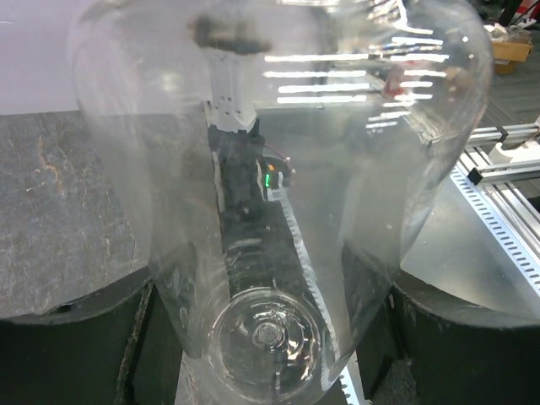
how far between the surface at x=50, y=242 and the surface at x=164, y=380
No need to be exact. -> Approx. 0.52 meters.
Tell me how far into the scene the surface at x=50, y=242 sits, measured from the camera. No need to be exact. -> Approx. 0.51 meters.
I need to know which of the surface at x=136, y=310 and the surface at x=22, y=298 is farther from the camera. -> The surface at x=22, y=298.
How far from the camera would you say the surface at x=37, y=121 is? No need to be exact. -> Approx. 0.69 meters.
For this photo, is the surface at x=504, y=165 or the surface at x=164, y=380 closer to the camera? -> The surface at x=164, y=380.
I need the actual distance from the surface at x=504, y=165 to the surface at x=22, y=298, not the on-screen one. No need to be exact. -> Approx. 0.89 meters.
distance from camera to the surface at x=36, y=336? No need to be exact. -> Approx. 0.05 meters.
